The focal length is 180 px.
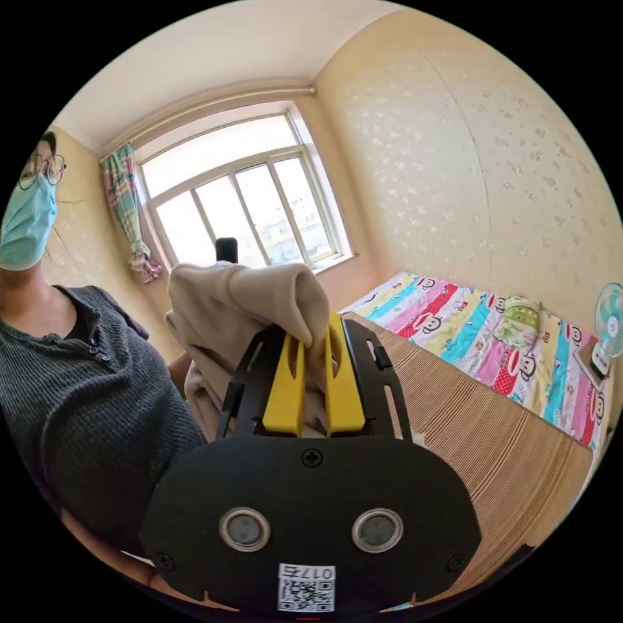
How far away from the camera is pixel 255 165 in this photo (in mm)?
1379

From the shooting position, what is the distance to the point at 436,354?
0.868 m

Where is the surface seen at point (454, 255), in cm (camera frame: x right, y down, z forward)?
(118.0, -51.7, 118.2)

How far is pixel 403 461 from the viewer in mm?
41

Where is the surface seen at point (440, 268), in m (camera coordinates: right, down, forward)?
(1.158, -0.445, 1.361)

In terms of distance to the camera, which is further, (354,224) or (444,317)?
(354,224)

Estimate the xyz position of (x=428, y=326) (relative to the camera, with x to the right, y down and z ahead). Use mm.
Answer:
(768, 57, 1056)

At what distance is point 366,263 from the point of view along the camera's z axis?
78.61 inches

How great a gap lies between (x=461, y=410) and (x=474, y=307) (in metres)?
0.804

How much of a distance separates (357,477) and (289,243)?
6.292 ft

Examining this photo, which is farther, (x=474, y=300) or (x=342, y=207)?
(x=342, y=207)

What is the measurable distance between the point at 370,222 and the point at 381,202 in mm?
285

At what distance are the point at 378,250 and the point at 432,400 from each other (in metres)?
1.701

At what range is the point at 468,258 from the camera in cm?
107.6

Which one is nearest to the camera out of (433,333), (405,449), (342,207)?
(405,449)

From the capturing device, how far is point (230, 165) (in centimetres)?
129.4

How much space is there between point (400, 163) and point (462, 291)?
1.193m

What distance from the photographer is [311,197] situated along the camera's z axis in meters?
1.695

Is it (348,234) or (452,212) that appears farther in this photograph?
(348,234)

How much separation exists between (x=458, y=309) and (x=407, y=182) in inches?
44.62

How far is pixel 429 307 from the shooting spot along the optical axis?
1.184m

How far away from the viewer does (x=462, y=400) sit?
1.955 feet

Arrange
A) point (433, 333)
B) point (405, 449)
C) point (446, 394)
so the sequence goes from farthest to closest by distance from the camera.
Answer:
point (433, 333) → point (446, 394) → point (405, 449)
